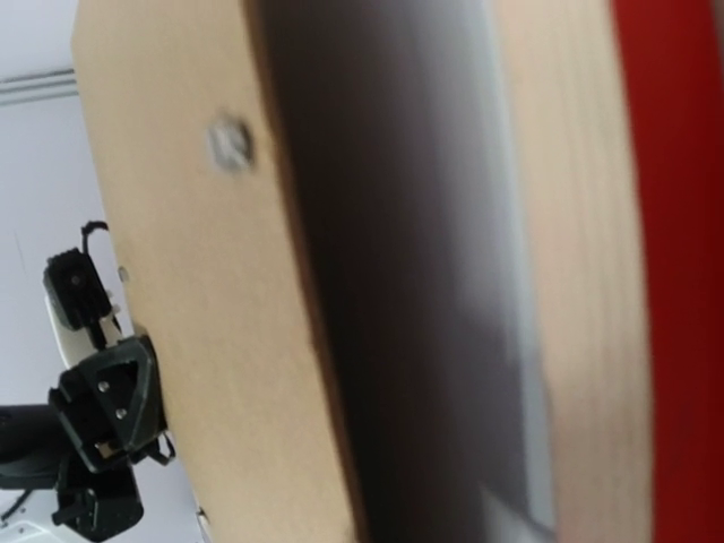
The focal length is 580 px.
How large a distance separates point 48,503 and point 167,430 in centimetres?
19.4

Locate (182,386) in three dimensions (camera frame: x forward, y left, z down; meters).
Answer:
(0.258, 0.080, 0.053)

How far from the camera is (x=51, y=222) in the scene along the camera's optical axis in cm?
83.0

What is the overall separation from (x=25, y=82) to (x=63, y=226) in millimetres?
231

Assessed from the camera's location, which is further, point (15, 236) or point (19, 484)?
point (15, 236)

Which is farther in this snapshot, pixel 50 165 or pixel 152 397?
pixel 50 165

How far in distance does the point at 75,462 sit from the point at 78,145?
60.4 cm

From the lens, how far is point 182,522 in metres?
0.903

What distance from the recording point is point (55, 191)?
83.4 cm

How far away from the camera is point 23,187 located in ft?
2.666

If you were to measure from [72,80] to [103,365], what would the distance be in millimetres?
655

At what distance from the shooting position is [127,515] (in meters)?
0.456

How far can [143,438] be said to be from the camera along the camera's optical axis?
13.49 inches

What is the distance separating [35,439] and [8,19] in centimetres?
49.5

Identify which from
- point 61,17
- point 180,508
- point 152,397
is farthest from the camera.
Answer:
point 180,508

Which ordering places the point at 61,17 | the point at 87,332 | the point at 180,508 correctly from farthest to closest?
the point at 180,508 > the point at 61,17 > the point at 87,332

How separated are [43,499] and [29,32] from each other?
54.7cm

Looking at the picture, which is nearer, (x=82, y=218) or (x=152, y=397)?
(x=152, y=397)

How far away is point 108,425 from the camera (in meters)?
0.353

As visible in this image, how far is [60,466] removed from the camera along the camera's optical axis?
40.3 centimetres

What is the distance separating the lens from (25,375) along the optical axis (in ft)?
2.642

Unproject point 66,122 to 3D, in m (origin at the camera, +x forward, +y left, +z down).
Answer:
(0.841, 0.460, -0.236)

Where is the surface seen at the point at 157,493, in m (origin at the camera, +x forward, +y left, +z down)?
(0.888, 0.327, 0.366)
